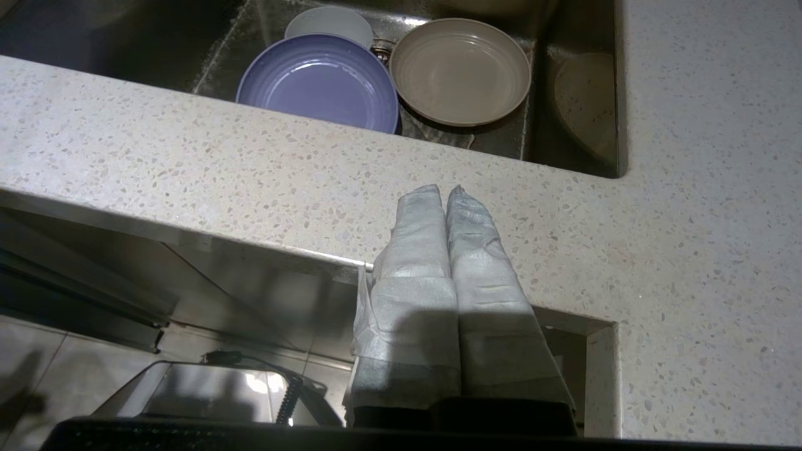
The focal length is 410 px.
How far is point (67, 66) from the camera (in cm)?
38.4
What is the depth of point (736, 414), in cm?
21.2
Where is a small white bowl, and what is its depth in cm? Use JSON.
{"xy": [313, 24], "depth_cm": 60.1}
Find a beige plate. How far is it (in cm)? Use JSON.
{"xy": [460, 74], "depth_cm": 58.4}
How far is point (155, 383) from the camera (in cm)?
75.1
